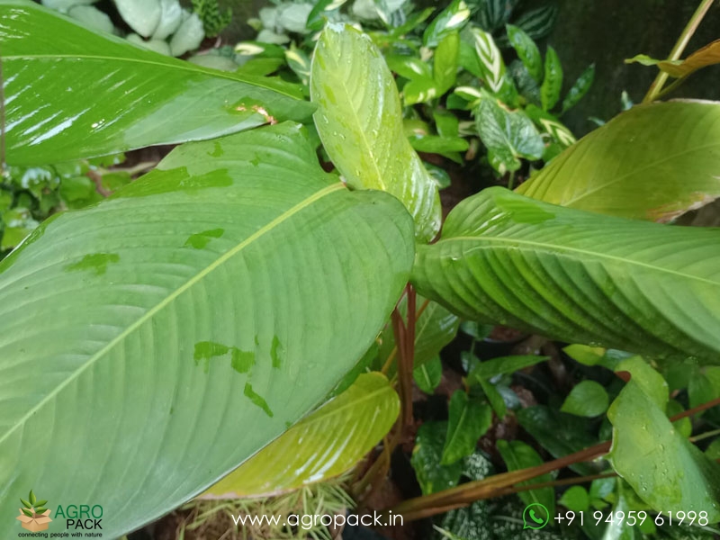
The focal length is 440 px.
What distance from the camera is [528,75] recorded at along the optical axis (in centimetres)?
142

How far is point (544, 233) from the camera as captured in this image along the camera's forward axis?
0.42m

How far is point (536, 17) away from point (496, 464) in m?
1.47

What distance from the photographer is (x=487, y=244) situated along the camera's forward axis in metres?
0.43

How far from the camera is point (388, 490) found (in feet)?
3.12

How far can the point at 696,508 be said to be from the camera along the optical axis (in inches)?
18.9

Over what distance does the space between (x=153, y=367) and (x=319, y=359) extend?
0.40 ft

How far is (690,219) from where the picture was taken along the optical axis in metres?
0.98

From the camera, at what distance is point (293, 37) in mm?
1585

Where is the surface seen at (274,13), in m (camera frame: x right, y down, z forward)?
(-0.30, -0.91, 1.55)

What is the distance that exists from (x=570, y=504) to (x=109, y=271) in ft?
2.61

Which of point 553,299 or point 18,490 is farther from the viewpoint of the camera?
point 553,299

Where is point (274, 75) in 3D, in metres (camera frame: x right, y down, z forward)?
(-0.29, -0.66, 1.47)

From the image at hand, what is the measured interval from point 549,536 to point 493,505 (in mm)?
102

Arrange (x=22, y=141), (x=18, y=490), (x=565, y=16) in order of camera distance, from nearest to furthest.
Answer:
(x=18, y=490), (x=22, y=141), (x=565, y=16)

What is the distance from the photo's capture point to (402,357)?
2.13 feet

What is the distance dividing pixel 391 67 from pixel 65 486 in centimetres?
129

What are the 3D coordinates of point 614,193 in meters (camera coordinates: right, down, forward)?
(0.37, -0.11, 0.63)

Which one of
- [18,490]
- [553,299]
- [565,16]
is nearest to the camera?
[18,490]

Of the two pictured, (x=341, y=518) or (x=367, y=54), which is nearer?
(x=367, y=54)

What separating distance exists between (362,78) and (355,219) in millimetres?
253

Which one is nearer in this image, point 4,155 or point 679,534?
point 4,155

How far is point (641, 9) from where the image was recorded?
3.70 ft
